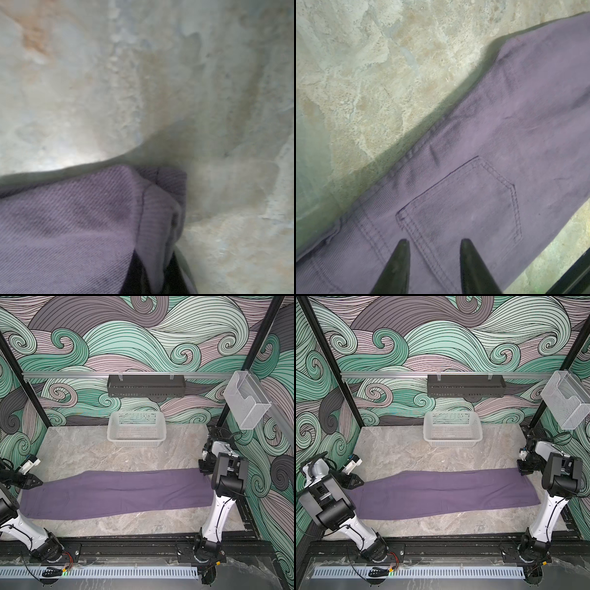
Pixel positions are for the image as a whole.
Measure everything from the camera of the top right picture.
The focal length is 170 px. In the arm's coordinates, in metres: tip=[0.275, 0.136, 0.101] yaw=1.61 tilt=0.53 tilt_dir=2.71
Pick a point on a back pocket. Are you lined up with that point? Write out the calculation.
Back pocket: at (470, 204)
Where the gripper would land: (414, 200)
Offset right in the picture: about 0.066 m
Offset up in the picture: about -0.011 m
Picture right, in the arm's axes = (cos(yaw), sin(yaw)) = (cos(1.61), sin(1.61)) = (-0.039, 0.999)
Picture up, in the arm's axes = (-sin(yaw), cos(yaw)) = (-0.999, -0.039)
Move = offset right * picture right + offset up * picture up = 0.066 * (-0.039, 0.999) + (-0.011) * (-0.999, -0.039) = (0.008, 0.066) m
New position = tip + move = (0.275, 0.136) + (0.008, 0.066) = (0.283, 0.202) m
Length of the move = sqrt(0.008^2 + 0.066^2) = 0.066 m
Lined up (within 0.02 m)? 0.066 >= 0.02, so no
